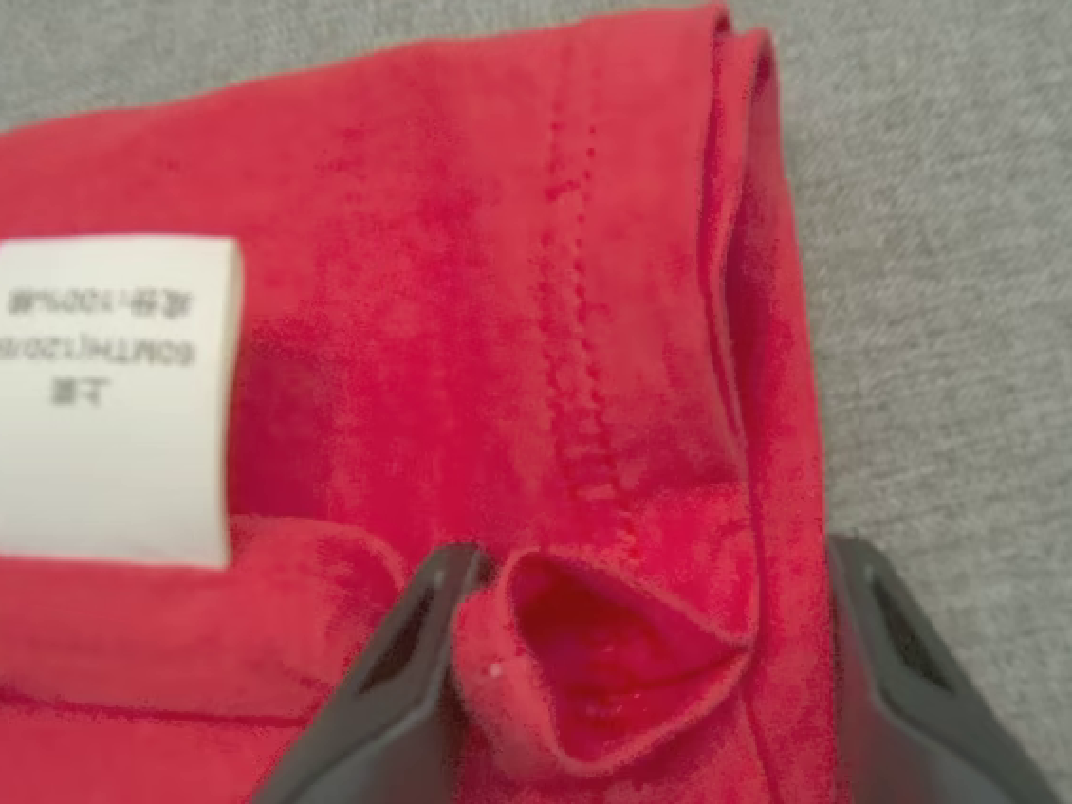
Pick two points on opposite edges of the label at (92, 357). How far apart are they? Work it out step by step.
Physical size ≈ 3.3 cm
Endpoints: (83, 558), (99, 236)
Size in the image = √((99 - 83)² + (558 - 236)²) = 322 px
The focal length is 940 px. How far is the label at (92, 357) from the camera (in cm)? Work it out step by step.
Depth = focal length · physical size / size in the image = 940 · 3.3 / 322 = 9.6 cm
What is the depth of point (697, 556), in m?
0.097
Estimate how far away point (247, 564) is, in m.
0.098
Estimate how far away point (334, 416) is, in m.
0.106
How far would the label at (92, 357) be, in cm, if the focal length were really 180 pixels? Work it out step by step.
Depth = focal length · physical size / size in the image = 180 · 3.3 / 322 = 1.8 cm
